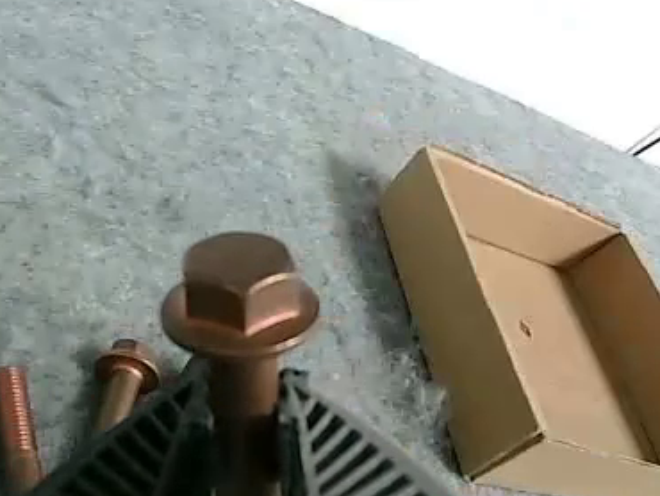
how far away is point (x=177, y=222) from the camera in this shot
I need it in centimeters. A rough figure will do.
31 cm
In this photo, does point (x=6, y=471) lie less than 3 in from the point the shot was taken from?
no
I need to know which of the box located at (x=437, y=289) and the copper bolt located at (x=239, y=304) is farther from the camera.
the box
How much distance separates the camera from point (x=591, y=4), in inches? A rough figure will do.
24 in
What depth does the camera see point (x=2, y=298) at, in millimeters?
232 mm
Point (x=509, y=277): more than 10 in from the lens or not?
yes
